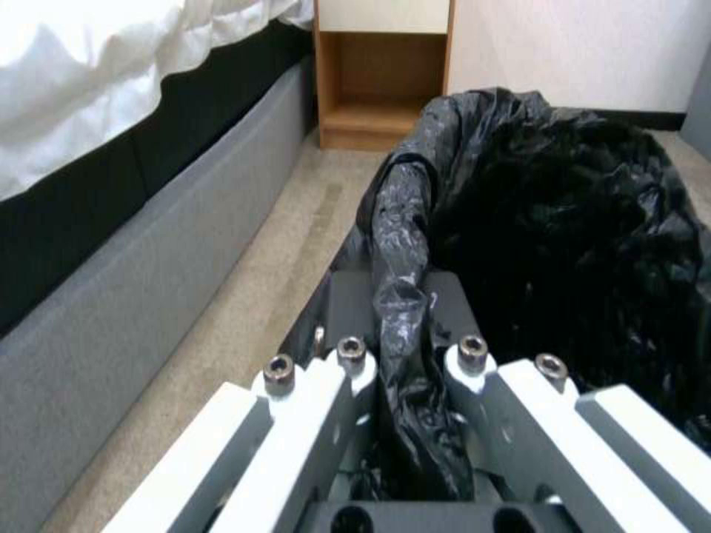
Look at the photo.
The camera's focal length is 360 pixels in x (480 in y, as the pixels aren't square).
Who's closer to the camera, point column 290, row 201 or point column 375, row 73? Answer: Point column 290, row 201 is nearer.
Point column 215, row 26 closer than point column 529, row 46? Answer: Yes
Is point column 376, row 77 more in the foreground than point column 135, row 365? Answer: No
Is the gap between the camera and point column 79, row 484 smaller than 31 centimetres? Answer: No
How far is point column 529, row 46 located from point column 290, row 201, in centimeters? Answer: Best guess: 95.5 centimetres.
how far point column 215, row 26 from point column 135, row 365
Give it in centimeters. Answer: It comes to 43.2 centimetres.
